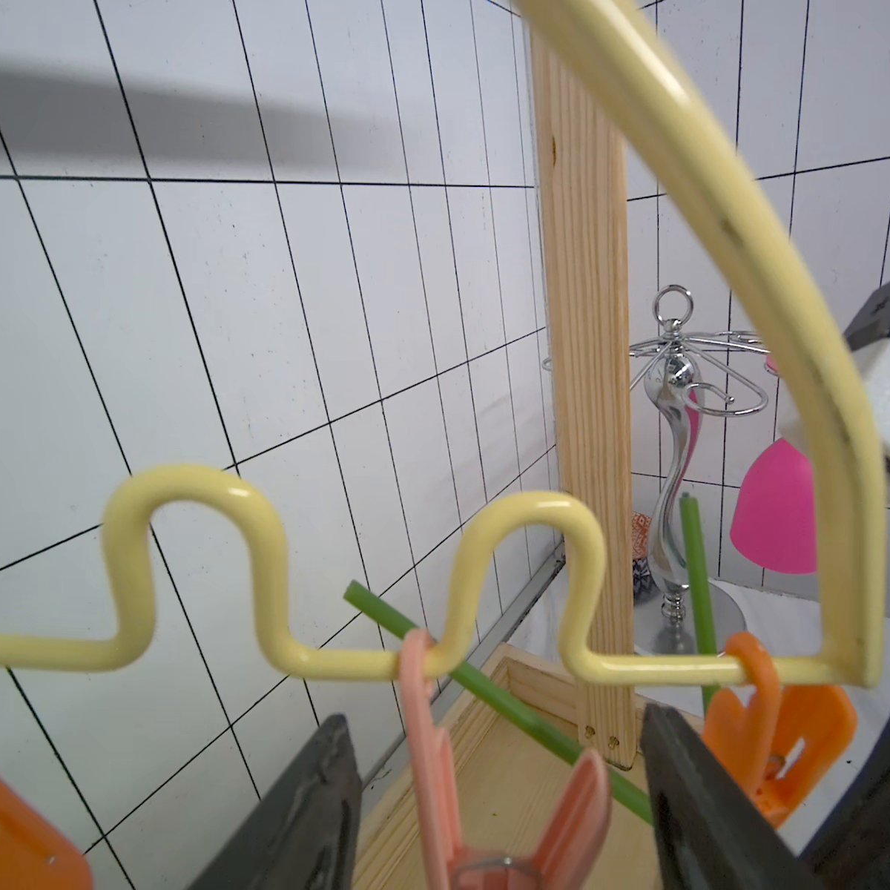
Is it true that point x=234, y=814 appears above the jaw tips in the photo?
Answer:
no
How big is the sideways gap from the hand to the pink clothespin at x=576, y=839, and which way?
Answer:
1.5 cm to the right
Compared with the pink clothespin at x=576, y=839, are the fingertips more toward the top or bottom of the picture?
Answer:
top
